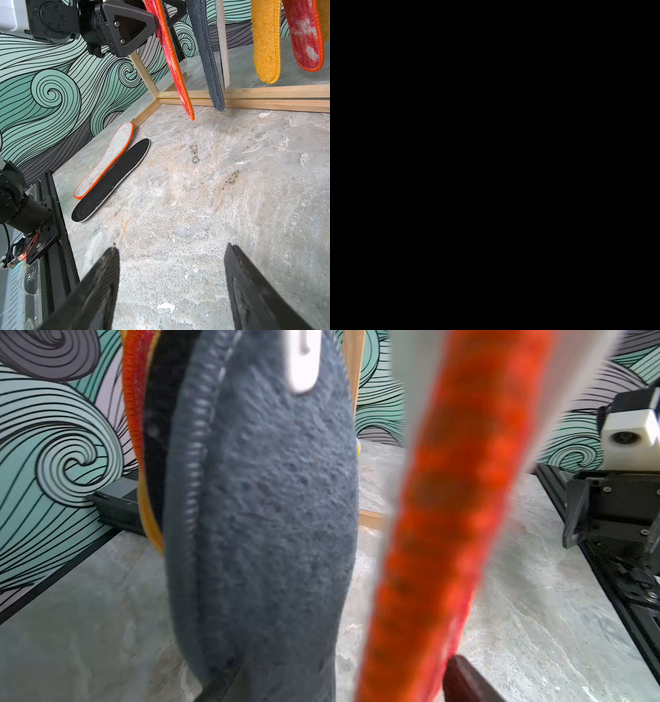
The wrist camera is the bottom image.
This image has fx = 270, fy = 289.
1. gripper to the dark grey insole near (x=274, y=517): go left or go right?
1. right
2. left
2. left
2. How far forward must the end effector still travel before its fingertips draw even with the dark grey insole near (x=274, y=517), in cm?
1.1 centimetres.
